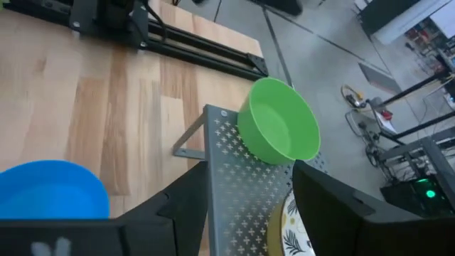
TCP to the green mini bowl at pixel <277, 123> along tool axis: 217 millimeters.
the blue mini bowl at pixel <51, 189> lateral side: Left.
side offset the green mini bowl at pixel <277, 123>: Right: 58 millimeters.
